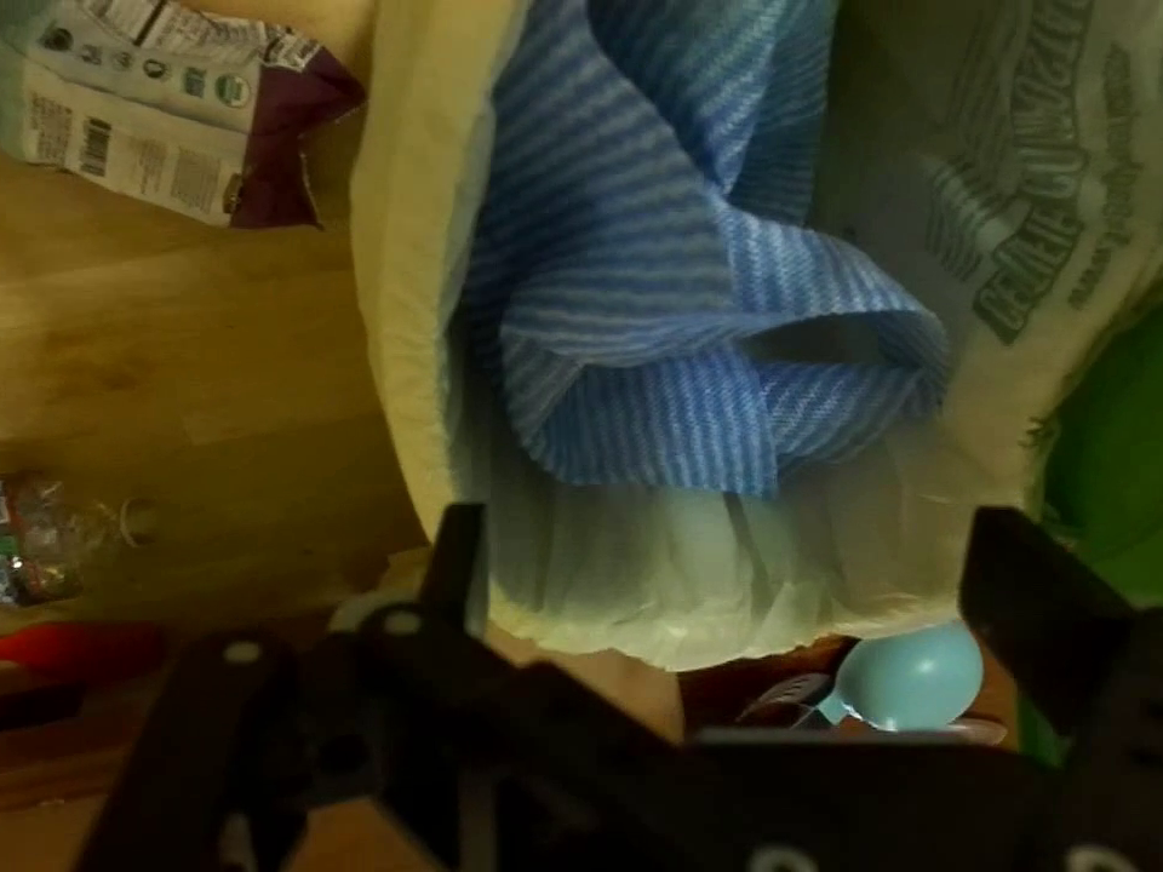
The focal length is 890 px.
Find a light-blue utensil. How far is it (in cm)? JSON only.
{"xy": [911, 678], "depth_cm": 42.2}
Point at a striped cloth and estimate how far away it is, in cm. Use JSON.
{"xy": [622, 277], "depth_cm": 23.0}
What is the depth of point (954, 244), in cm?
25.9
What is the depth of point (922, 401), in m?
0.284
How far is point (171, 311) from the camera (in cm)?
43.6
